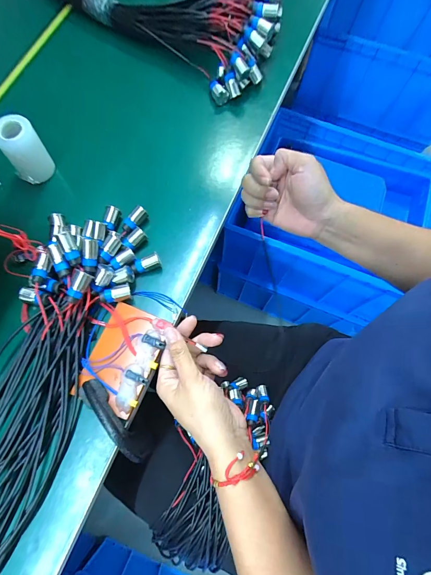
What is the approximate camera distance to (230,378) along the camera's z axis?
1.599 feet

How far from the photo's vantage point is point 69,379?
1.029 ft

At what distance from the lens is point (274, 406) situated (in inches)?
17.70

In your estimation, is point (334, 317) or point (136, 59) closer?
point (136, 59)

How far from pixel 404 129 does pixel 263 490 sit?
1.296 metres

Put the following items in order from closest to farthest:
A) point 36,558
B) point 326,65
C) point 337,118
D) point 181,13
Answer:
point 36,558, point 181,13, point 326,65, point 337,118

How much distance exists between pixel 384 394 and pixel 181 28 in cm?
55.3

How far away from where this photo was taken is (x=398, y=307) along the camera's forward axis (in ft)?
0.869

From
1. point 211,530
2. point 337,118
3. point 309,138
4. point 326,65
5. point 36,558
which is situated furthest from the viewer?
point 337,118

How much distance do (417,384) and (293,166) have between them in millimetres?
269

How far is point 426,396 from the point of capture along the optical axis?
0.658ft

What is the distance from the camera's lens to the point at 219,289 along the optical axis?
110.5cm

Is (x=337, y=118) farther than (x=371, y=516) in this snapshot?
Yes

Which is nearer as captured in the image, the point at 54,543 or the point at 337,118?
the point at 54,543

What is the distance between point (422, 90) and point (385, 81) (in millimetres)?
128

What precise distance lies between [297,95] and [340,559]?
1.223m

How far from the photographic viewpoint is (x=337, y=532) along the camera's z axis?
18.2cm

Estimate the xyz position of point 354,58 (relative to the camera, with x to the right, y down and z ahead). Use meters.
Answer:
(0.416, -0.675, 1.044)

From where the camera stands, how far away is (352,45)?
1.007m

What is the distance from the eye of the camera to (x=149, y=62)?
1.712 feet

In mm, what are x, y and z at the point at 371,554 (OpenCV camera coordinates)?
(90, 156, 161)

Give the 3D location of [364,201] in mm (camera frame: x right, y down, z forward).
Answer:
(419, -228, 928)

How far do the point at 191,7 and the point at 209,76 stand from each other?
0.083 meters
